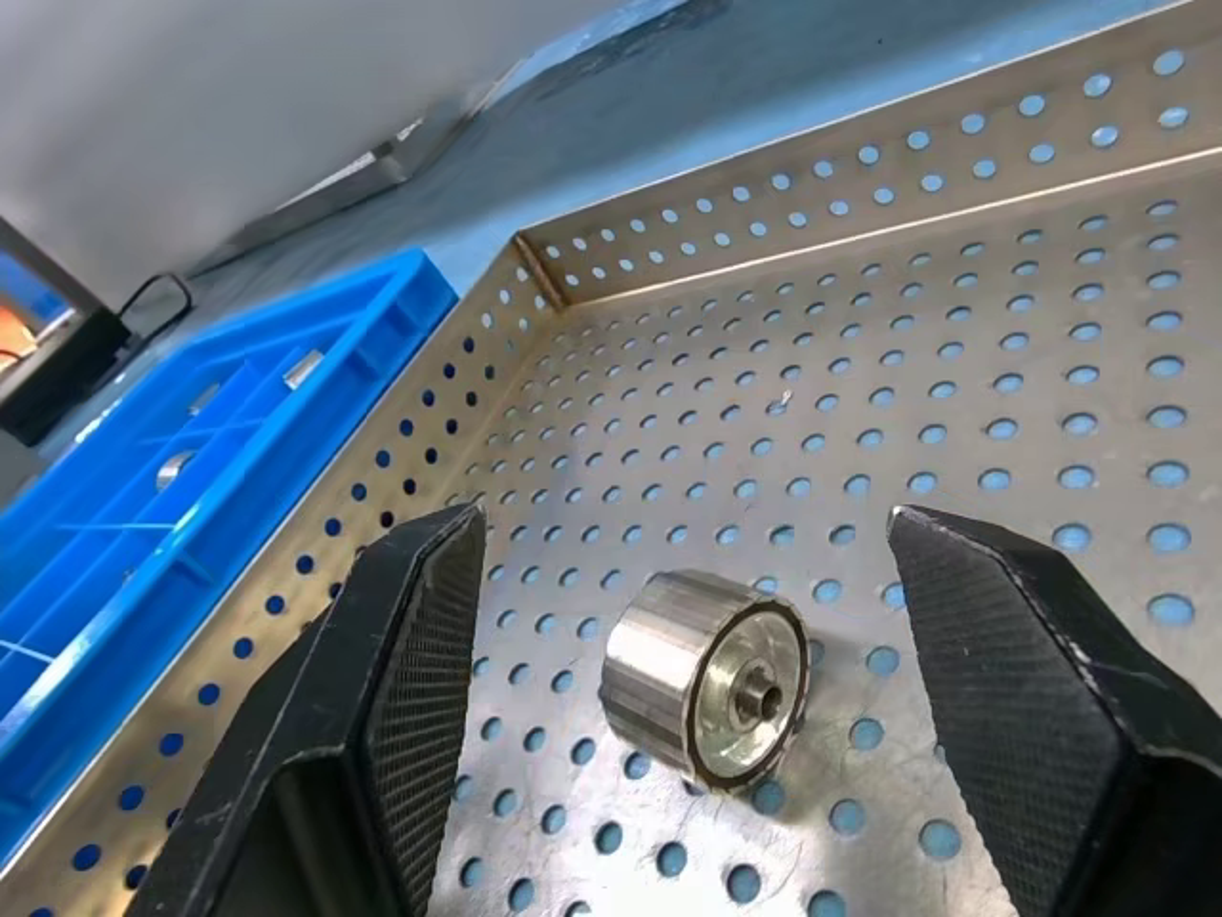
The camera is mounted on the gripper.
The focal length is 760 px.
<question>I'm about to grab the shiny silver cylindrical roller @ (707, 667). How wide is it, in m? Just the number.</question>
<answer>0.039</answer>
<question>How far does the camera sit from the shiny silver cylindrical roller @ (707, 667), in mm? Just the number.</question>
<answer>132</answer>
